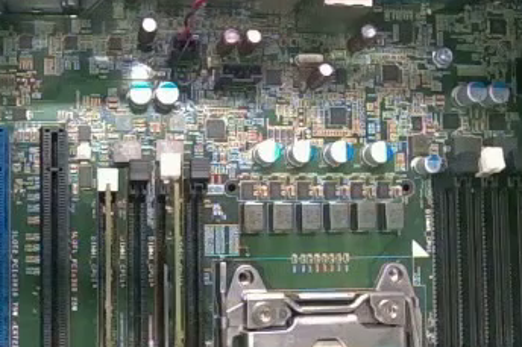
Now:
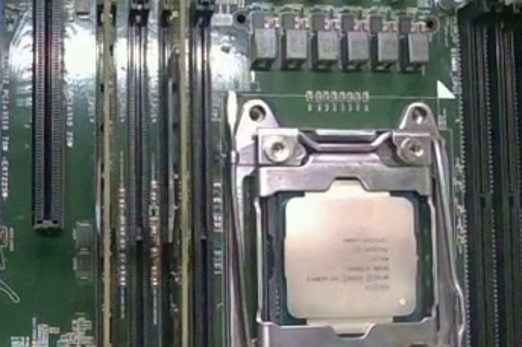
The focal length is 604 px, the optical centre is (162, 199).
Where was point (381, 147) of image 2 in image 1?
[359, 308]
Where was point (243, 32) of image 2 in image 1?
[233, 200]
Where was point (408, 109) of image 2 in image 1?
[385, 269]
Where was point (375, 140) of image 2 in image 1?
[354, 301]
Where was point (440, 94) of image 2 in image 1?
[415, 253]
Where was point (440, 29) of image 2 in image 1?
[416, 192]
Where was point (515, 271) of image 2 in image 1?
out of view
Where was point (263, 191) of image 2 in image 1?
out of view
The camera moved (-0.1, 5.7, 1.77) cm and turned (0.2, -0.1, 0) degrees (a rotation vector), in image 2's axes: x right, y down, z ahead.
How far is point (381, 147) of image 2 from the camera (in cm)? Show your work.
Same point in image 1: (359, 308)
Lens distortion: small
Corrected for the turn = (359, 308) rotated by (-0.2, 0.1, 0) degrees = (360, 310)
Parallax in y = 310 - 147 = 163 px
Pixels from centre = 310 - 199 = 111 px
Depth = (focal length * move down - pixels from centre * move ahead) / parallax = (604 * 5.7 - 111 * 1.77) / 163 = (3442.8 - 196.47) / 163 = 3246.33 / 163 = 19.9 cm
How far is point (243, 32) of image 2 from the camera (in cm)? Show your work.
Same point in image 1: (233, 200)
Lens distortion: small
Corrected for the turn = (233, 200) rotated by (-0.2, 0.1, 0) degrees = (234, 202)
Parallax in y = 202 - 32 = 170 px
Pixels from centre = 202 - 199 = 3 px
Depth = (focal length * move down - pixels from centre * move ahead) / parallax = (604 * 5.7 - 3 * 1.77) / 170 = (3442.8 - 5.31) / 170 = 3437.49 / 170 = 20.2 cm
